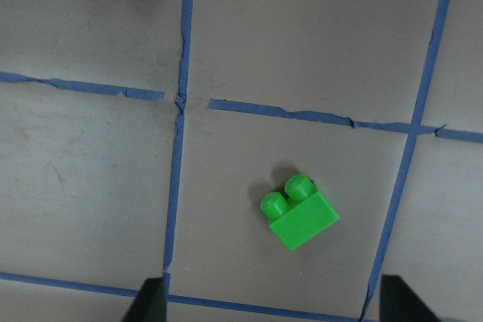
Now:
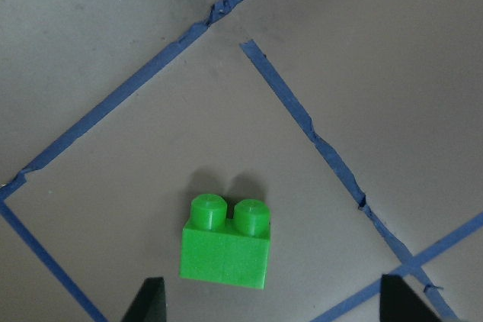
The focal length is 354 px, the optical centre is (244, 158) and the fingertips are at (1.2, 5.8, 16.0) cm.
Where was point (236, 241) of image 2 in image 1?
[301, 207]
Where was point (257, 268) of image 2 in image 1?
[325, 210]
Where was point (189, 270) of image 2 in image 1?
[291, 244]
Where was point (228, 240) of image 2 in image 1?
[297, 211]
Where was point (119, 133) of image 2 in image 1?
[191, 207]
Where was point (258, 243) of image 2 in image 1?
[314, 197]
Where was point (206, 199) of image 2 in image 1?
[266, 200]
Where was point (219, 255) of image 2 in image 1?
[299, 223]
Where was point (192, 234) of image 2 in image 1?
[276, 224]
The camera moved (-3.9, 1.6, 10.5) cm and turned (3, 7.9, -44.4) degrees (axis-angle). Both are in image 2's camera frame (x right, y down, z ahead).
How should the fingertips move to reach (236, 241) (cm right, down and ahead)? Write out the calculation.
Match in image 1: (301, 207)
Lens distortion: small
With the camera's turn undone = (301, 207) rotated by (-3, -7.9, 44.4) degrees = (199, 232)
Disparity in x = 199 - 236 = -37 px
Pixels from centre = 199 - 244 = -45 px
Depth = (focal length · move right - pixels from centre · move ahead) / disparity = (354 · (-3.9) - (-45) · 10.5) / (-37) = (-1380.6 - (-472.5)) / (-37) = -908.1 / (-37) = 24.5 cm
Right of the camera = (x - centre x) · depth / focal length = (236 - 244) · 24.5 / 354 = -0.6 cm
Down from the camera = (y - centre y) · depth / focal length = (241 - 158) · 24.5 / 354 = 5.7 cm
From the fingertips = (right, down, depth) - fingertips = (-0.6, 5.7, 24.5) - (1.2, 5.8, 16.0) = (-1.8, -0.1, 8.5) cm
Would closing now pinch that exact spot? no
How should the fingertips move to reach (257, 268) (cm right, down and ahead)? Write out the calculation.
Match in image 1: (325, 210)
Lens distortion: small
With the camera's turn undone = (325, 210) rotated by (-3, -7.9, 44.4) degrees = (214, 251)
Disparity in x = 214 - 257 = -43 px
Pixels from centre = 214 - 244 = -30 px
Depth = (focal length · move right - pixels from centre · move ahead) / disparity = (354 · (-3.9) - (-30) · 10.5) / (-43) = (-1380.6 - (-315)) / (-43) = -1065.6 / (-43) = 24.8 cm
Right of the camera = (x - centre x) · depth / focal length = (257 - 244) · 24.8 / 354 = 0.9 cm
Down from the camera = (y - centre y) · depth / focal length = (268 - 158) · 24.8 / 354 = 7.7 cm
From the fingertips = (right, down, depth) - fingertips = (0.9, 7.7, 24.8) - (1.2, 5.8, 16.0) = (-0.3, 1.9, 8.8) cm
Would closing now pinch that exact spot? no
